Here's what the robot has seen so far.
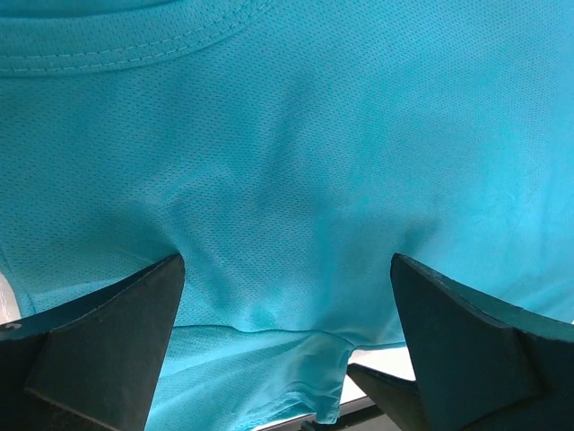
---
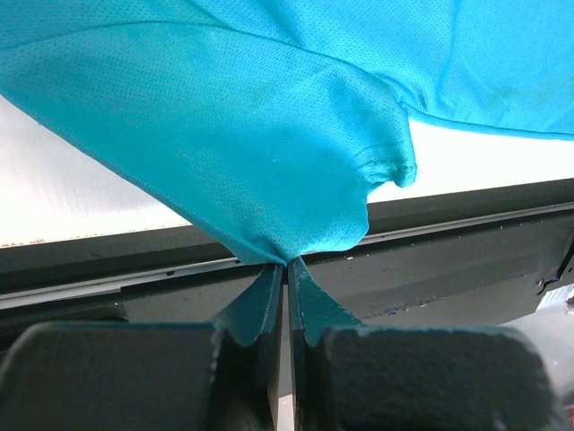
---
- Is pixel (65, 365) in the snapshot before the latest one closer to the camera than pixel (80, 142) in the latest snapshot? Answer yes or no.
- yes
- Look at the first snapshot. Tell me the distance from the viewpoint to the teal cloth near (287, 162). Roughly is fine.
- 142 millimeters
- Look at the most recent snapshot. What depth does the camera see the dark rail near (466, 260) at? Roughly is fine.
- 290 millimeters
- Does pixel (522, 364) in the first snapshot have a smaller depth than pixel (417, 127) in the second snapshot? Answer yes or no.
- yes
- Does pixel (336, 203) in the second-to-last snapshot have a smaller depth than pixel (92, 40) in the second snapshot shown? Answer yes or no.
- no
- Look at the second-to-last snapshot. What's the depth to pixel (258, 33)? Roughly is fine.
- 114 millimeters
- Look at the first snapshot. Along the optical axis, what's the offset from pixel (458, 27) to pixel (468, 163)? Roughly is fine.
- 47 millimeters
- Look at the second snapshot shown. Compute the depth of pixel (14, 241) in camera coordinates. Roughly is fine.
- 152 millimeters
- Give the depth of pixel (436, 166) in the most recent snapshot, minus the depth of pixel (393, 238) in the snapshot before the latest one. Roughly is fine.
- 30 millimeters
